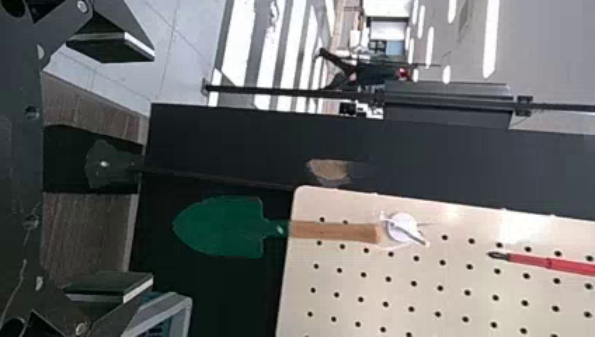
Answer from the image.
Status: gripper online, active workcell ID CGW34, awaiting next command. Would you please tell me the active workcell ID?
CGW34
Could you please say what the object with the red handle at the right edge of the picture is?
A screwdriver
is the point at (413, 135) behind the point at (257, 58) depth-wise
No
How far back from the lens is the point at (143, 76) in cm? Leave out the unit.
143
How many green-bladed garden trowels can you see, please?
There is one green-bladed garden trowel.
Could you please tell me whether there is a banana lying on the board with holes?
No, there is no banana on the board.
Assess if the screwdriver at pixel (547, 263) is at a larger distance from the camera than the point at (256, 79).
No
